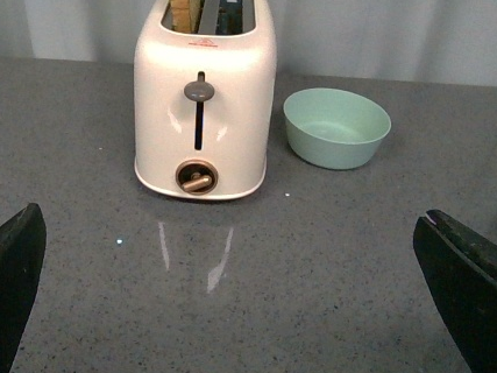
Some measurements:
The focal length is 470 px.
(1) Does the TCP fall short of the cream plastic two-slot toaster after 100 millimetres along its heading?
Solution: Yes
